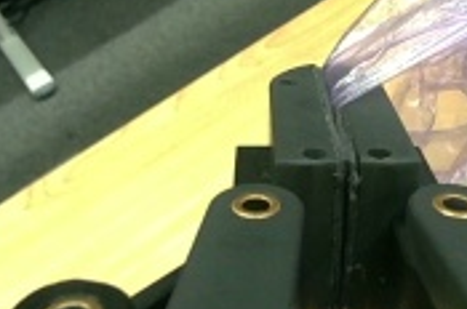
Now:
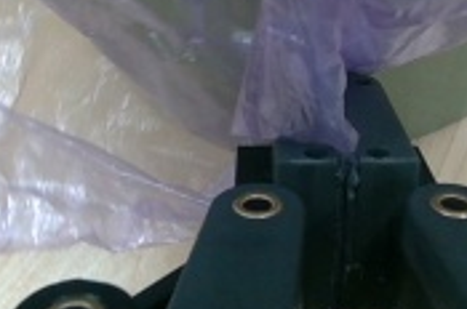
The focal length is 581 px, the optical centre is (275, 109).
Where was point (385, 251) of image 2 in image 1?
on the gripper
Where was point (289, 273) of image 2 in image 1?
on the gripper
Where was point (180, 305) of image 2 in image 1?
on the gripper
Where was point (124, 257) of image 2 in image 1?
out of view
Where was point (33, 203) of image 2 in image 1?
out of view
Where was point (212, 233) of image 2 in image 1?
on the gripper
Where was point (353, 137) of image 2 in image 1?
on the gripper
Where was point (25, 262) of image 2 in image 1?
out of view
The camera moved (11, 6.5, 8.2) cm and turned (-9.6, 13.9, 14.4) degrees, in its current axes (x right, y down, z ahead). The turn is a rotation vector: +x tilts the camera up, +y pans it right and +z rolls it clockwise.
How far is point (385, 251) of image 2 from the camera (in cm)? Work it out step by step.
In image 1: it moves with the camera, so can't triangulate
Depth by eye ≈ 8.6 cm
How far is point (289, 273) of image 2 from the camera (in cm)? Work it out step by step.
In image 1: it moves with the camera, so can't triangulate
Depth by eye ≈ 6.2 cm
